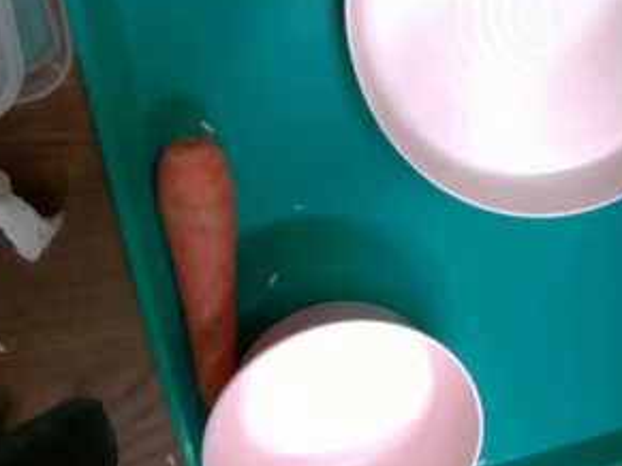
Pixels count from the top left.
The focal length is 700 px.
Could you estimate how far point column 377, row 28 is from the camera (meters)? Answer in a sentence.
The range from the camera to point column 377, row 28 is 0.289 meters.
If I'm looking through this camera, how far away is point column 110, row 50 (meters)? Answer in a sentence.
Point column 110, row 50 is at a depth of 0.285 meters.
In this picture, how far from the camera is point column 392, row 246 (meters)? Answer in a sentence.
Looking through the camera, point column 392, row 246 is about 0.327 meters away.
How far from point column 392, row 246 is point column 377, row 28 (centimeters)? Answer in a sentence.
distance from point column 377, row 28 to point column 392, row 246 is roughly 10.1 centimeters
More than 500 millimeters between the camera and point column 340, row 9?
No.
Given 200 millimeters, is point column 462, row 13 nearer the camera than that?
No.
